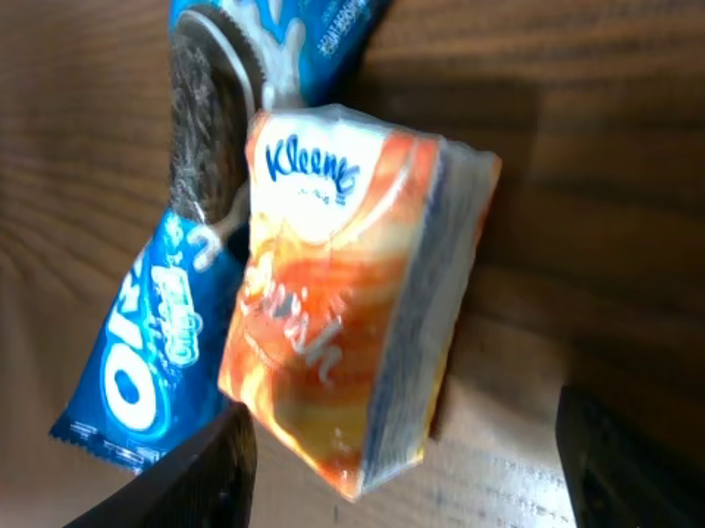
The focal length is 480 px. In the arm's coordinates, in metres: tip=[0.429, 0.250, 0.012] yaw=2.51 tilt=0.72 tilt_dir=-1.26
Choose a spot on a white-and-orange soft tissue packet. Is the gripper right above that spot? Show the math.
White-and-orange soft tissue packet: pixel (372, 191)
Going straight down, the gripper lands at: (397, 435)
Error right in the picture ~ 0.002 m
Error up in the picture ~ 0.048 m
Picture right, in the arm's axes = (cos(yaw), sin(yaw)) = (cos(2.51), sin(2.51)) = (-0.807, 0.590)
Picture up, in the arm's axes = (-sin(yaw), cos(yaw)) = (-0.590, -0.807)
Move = error right * picture right + error up * picture up = 0.002 * (-0.807, 0.590) + 0.048 * (-0.590, -0.807) = (-0.030, -0.038) m
Target = tip + move = (0.429, 0.250) + (-0.030, -0.038) = (0.399, 0.212) m
Length of the move = sqrt((-0.030)**2 + (-0.038)**2) = 0.048 m
Lined up (within 0.02 m)? 0.048 >= 0.02, so no
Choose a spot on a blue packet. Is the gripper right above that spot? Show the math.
Blue packet: pixel (263, 52)
Going straight down, the gripper lands at: (397, 435)
Error right in the picture ~ -0.028 m
Error up in the picture ~ 0.080 m
Picture right, in the arm's axes = (cos(yaw), sin(yaw)) = (cos(2.51), sin(2.51)) = (-0.807, 0.590)
Picture up, in the arm's axes = (-sin(yaw), cos(yaw)) = (-0.590, -0.807)
Move = error right * picture right + error up * picture up = -0.028 * (-0.807, 0.590) + 0.080 * (-0.590, -0.807) = (-0.025, -0.081) m
Target = tip + move = (0.429, 0.250) + (-0.025, -0.081) = (0.404, 0.169) m
Length of the move = sqrt((-0.025)**2 + (-0.081)**2) = 0.085 m
Lined up (within 0.02 m)? 0.085 >= 0.02, so no
